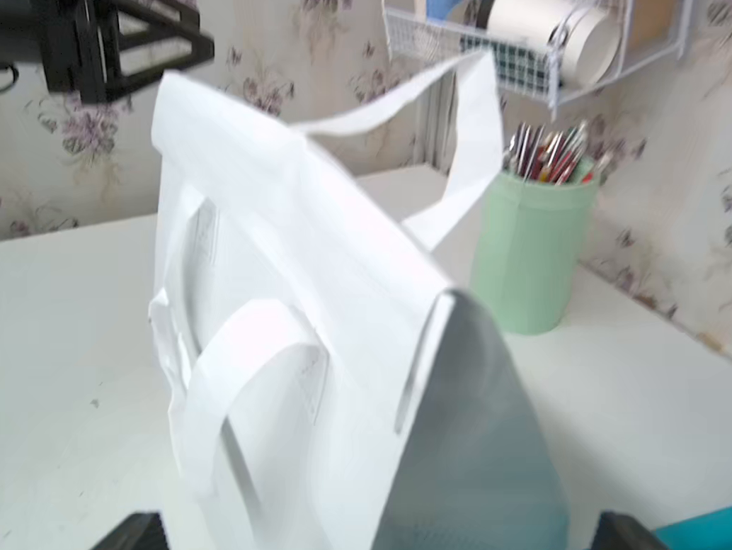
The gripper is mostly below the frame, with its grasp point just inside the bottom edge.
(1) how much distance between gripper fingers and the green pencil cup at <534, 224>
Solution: 38.3 cm
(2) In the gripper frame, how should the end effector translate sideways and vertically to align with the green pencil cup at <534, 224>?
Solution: right 14.6 cm and down 7.4 cm
